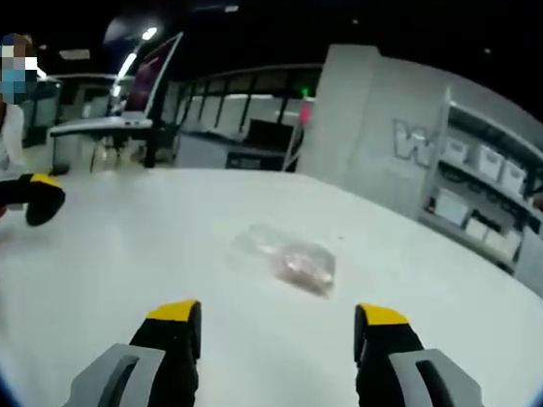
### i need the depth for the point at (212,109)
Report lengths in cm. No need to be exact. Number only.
354

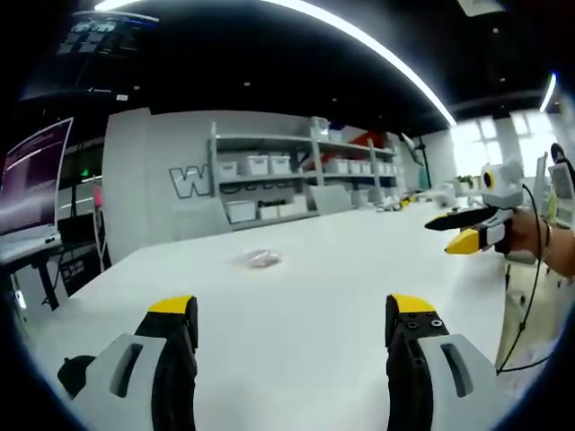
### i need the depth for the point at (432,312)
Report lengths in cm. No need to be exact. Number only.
8

